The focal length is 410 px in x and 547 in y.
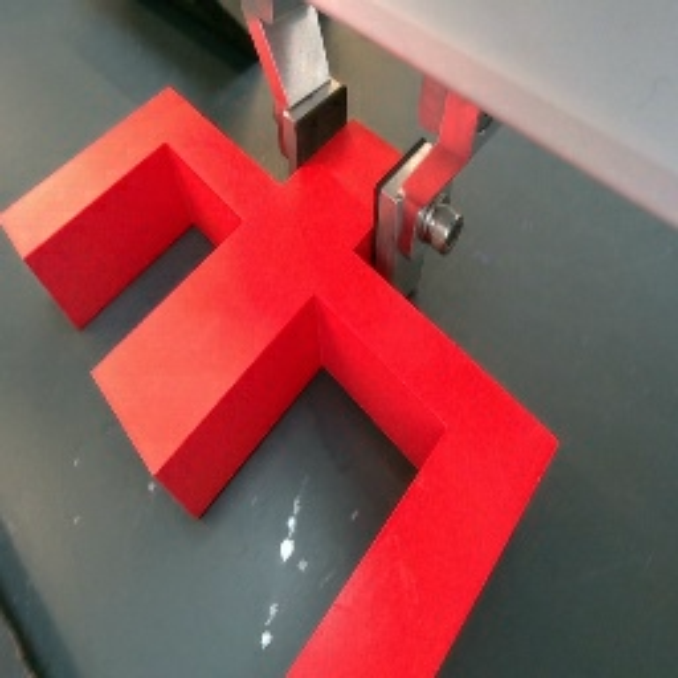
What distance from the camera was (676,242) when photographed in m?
0.153

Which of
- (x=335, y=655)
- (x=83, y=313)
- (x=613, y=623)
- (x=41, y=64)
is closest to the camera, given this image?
(x=335, y=655)

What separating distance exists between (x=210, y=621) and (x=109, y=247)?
0.107 metres

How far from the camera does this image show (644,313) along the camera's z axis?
0.463 ft

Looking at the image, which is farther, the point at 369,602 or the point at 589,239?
the point at 589,239

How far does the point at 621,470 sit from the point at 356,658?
9.0 centimetres

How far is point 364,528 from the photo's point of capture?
0.117m

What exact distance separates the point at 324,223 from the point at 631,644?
119 mm

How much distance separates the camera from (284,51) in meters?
0.132

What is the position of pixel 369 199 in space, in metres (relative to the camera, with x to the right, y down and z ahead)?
(0.013, -0.034, 0.137)

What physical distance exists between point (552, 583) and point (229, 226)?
0.130 m

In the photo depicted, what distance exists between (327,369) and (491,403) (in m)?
0.052

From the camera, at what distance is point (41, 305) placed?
15.3 centimetres

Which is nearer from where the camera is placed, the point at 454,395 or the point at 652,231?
the point at 454,395

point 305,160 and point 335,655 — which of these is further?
point 305,160

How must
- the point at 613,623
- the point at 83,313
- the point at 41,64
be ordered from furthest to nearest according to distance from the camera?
the point at 41,64, the point at 83,313, the point at 613,623

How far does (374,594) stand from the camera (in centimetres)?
8.9

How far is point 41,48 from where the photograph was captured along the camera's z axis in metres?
0.223

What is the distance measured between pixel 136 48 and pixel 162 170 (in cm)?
10.0

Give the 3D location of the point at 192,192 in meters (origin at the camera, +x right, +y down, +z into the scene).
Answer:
(-0.054, -0.043, 0.160)

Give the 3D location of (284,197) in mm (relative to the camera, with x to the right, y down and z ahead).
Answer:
(-16, -36, 139)

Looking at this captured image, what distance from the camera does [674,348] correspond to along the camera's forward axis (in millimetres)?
135

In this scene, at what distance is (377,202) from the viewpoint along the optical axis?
0.405ft
